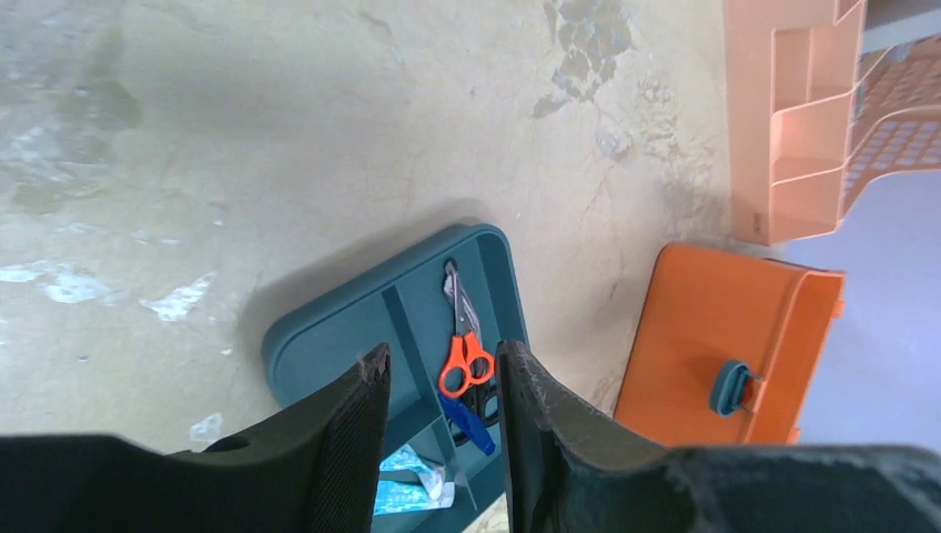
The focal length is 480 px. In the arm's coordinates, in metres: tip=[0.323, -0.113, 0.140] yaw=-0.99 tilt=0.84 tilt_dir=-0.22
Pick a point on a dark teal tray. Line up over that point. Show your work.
Dark teal tray: pixel (390, 308)
Spot straight below the gripper: (301, 263)
Gap right in the image: about 0.048 m
Gap up in the image: about -0.034 m
Image right, in the arm's axes = (cos(yaw), sin(yaw)) = (cos(-0.99), sin(-0.99)) = (0.549, -0.836)
Image up, in the arm's axes = (-sin(yaw), cos(yaw)) = (0.836, 0.549)
Move = gap right * image right + gap up * image up = 0.048 * (0.549, -0.836) + (-0.034) * (0.836, 0.549) = (-0.002, -0.059) m
Goal = tip + move = (0.323, -0.113) + (-0.002, -0.059) = (0.321, -0.172) m
Length of the move = sqrt((-0.002)^2 + (-0.059)^2) = 0.059 m
Lined up to begin with (within 0.02 m)? 0.059 >= 0.02, so no
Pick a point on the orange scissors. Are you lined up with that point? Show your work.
Orange scissors: pixel (468, 355)
Spot straight below the gripper: (301, 263)
Gap right in the image: about 0.106 m
Gap up in the image: about -0.083 m
Image right, in the arm's axes = (cos(yaw), sin(yaw)) = (cos(-0.99), sin(-0.99)) = (0.549, -0.836)
Image up, in the arm's axes = (-sin(yaw), cos(yaw)) = (0.836, 0.549)
Move = gap right * image right + gap up * image up = 0.106 * (0.549, -0.836) + (-0.083) * (0.836, 0.549) = (-0.011, -0.134) m
Goal = tip + move = (0.323, -0.113) + (-0.011, -0.134) = (0.312, -0.247) m
Length of the move = sqrt((-0.011)^2 + (-0.134)^2) = 0.134 m
Lined up (within 0.02 m)? 0.134 >= 0.02, so no
